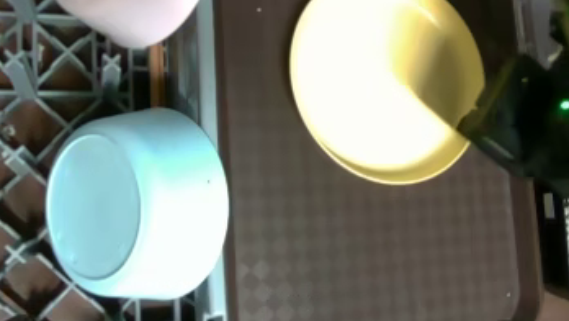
Input: Based on this photo, what's the distance between the point at [260, 318] and the point at [465, 122] (cm)?
Output: 22.3 cm
Input: Along the viewing direction, how far away is the point at [314, 41] (cm)?
Output: 44.9 cm
Input: How far does the point at [293, 282] lie from the point of view of this shot (cm)?
Output: 42.2 cm
